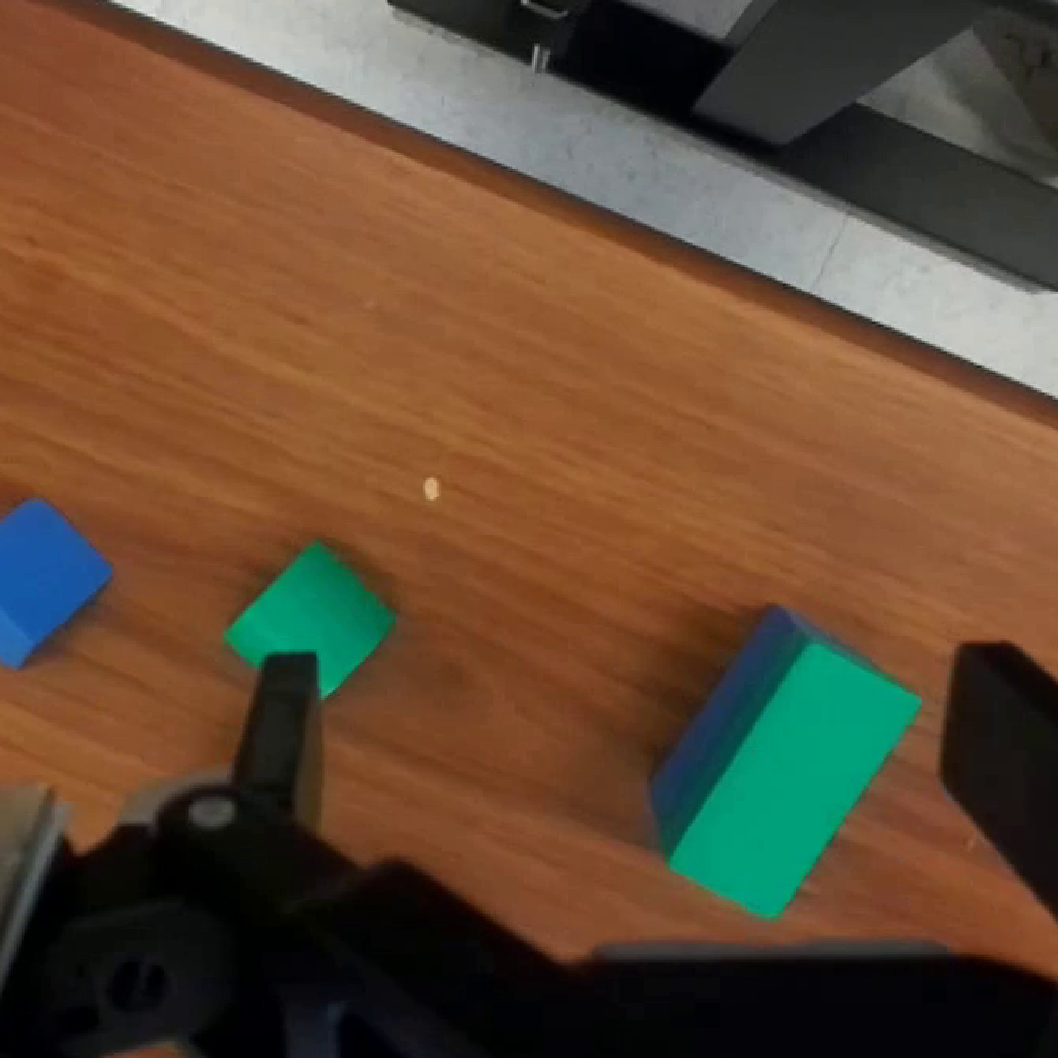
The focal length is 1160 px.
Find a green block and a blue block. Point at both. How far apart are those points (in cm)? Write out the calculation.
Green block: at (793, 779), depth ≈ 27.1 cm
Blue block: at (712, 722), depth ≈ 29.5 cm
Difference across the image ≈ 1.6 cm
Depth difference = 29.5 - 27.1 = 2.4 cm
Distance = sqrt(difference across the image^2 + depth difference^2) = sqrt(1.6^2 + 2.4^2) = 2.9 cm
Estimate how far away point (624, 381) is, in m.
0.29
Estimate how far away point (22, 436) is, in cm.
31.1
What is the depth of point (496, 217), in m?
0.29
